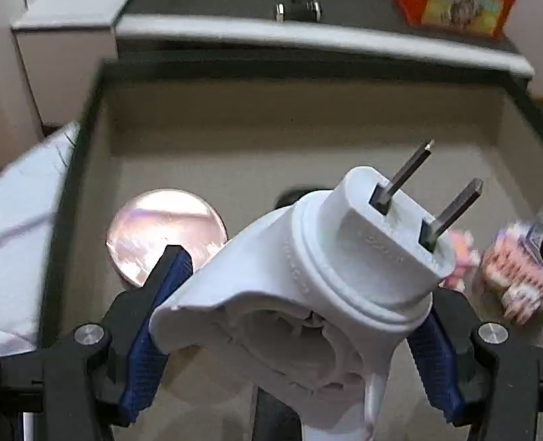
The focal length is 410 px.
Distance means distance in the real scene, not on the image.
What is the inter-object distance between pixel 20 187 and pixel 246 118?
5.92 inches

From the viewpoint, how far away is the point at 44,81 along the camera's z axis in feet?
3.221

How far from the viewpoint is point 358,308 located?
7.2 centimetres

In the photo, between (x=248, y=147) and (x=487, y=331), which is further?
(x=248, y=147)

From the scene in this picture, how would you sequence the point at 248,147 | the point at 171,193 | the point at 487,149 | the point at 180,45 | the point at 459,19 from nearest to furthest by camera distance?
the point at 171,193
the point at 248,147
the point at 487,149
the point at 180,45
the point at 459,19

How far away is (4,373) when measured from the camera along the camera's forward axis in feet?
0.230

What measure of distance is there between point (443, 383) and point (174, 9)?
109.4cm

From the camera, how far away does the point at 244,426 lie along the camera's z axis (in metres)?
0.161

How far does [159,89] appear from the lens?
23.0cm

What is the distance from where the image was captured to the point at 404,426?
16.4 cm

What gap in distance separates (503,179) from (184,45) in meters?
0.865

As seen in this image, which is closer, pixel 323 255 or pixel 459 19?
pixel 323 255

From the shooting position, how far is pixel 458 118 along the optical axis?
274 mm

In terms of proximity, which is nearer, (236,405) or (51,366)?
(51,366)

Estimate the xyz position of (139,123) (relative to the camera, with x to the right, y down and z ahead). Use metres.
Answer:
(-0.082, -0.058, 0.242)

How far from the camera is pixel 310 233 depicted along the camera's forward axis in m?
0.077

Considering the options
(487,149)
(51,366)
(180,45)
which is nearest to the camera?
(51,366)

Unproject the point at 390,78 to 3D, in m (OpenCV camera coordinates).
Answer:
(0.077, -0.091, 0.247)

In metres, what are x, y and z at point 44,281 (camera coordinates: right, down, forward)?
(-0.083, 0.026, 0.135)

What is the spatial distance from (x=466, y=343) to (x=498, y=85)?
0.250 meters

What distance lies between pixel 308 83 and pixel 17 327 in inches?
8.52

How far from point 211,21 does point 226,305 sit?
100.6 cm

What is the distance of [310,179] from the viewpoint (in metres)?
0.244
